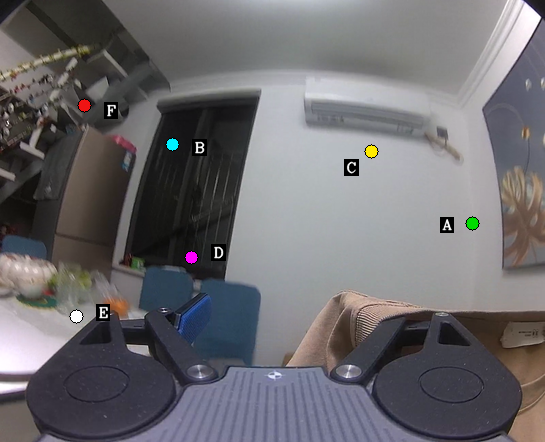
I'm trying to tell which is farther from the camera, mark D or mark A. mark D
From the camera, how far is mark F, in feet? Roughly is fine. 5 ft
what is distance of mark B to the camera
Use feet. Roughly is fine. 6 ft
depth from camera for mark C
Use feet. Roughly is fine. 5 ft
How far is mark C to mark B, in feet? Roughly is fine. 5 ft
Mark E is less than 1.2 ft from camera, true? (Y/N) N
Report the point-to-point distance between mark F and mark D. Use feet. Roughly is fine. 6 ft
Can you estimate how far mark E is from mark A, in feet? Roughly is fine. 6 ft
